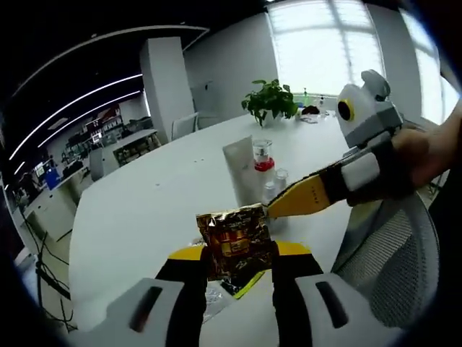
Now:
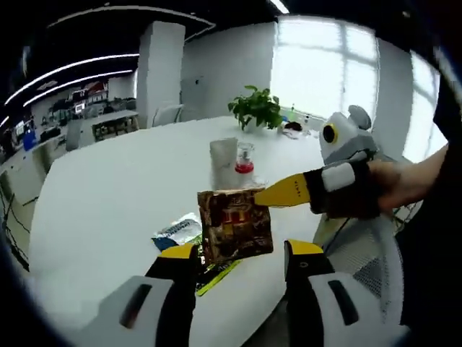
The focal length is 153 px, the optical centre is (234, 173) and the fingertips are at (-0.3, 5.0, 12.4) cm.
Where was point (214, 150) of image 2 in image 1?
[228, 154]
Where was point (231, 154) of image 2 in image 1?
[247, 155]
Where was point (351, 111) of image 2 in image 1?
[365, 78]
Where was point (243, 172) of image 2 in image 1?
[264, 169]
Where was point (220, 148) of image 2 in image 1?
[234, 151]
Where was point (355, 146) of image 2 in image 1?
[374, 124]
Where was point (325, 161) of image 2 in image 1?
[347, 140]
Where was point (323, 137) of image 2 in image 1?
[339, 115]
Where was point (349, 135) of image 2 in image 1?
[366, 111]
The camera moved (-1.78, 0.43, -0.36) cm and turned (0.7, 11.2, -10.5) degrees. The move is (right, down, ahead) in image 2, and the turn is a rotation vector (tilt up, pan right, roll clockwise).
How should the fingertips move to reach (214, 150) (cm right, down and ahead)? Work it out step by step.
Same point in image 1: (228, 154)
Lens distortion: small
With the camera's turn undone = (228, 154) rotated by (-0.7, -11.2, 10.5) degrees = (201, 152)
Shift in x = 201 − 214 = -13 px
Pixels from centre = 201 − 234 = -33 px
Depth = (focal length × move right − pixels from centre × move ahead) / shift = (153 × (-1.78) − (-33) × (-0.36)) / (-13) = (-272.34 − 11.88) / (-13) = -284.22 / (-13) = 21.9 cm
Right of the camera = (x − centre x) × depth / focal length = (214 − 234) × 21.9 / 153 = -2.9 cm
Down from the camera = (y − centre y) × depth / focal length = (150 − 173) × 21.9 / 153 = -3.3 cm
Offset = (right, down, depth) − fingertips = (-2.9, -3.3, 21.9) − (-0.3, 5.0, 12.4) = (-2.6, -8.3, 9.5) cm
Is that point where the fingertips would close? no
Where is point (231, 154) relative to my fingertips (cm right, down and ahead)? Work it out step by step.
Same point in image 1: (247, 155)
Lens distortion: small
With the camera's turn undone = (247, 155) rotated by (-0.7, -11.2, 10.5) degrees = (220, 157)
Shift in x = 220 − 231 = -11 px
Pixels from centre = 220 − 234 = -14 px
Depth = (focal length × move right − pixels from centre × move ahead) / shift = (153 × (-1.78) − (-14) × (-0.36)) / (-11) = (-272.34 − 5.04) / (-11) = -277.38 / (-11) = 25.2 cm
Right of the camera = (x − centre x) × depth / focal length = (231 − 234) × 25.2 / 153 = -0.5 cm
Down from the camera = (y − centre y) × depth / focal length = (154 − 173) × 25.2 / 153 = -3.1 cm
Offset = (right, down, depth) − fingertips = (-0.5, -3.1, 25.2) − (-0.3, 5.0, 12.4) = (-0.2, -8.1, 12.8) cm
Is that point where the fingertips would close? no
